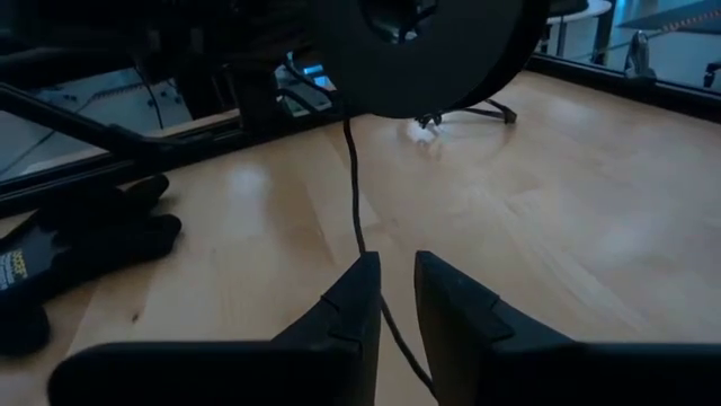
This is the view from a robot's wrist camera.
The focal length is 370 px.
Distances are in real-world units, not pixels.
[INFO] the spot at (664, 43) distance from the spot at (651, 227): 369.1 cm
[INFO] the spot at (393, 371) distance from the spot at (434, 164): 20.1 cm
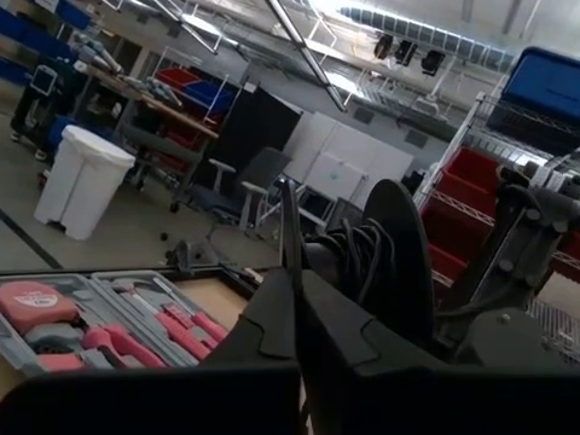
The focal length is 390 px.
[INFO] the spot at (354, 93) distance from the spot at (248, 27): 160.6 cm
[INFO] the spot at (137, 174) distance from the spot at (27, 152): 100.4 cm
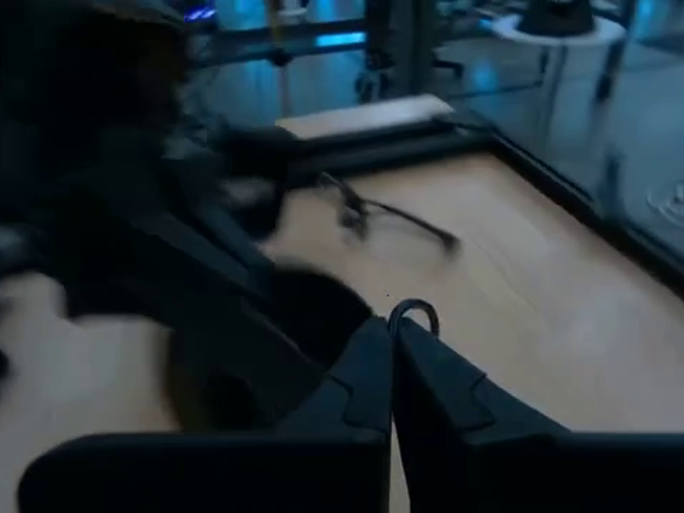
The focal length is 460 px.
[INFO] the spot at (40, 366) distance from the spot at (495, 285): 32.1 cm
[INFO] the spot at (4, 441) distance from the spot at (133, 295): 18.2 cm
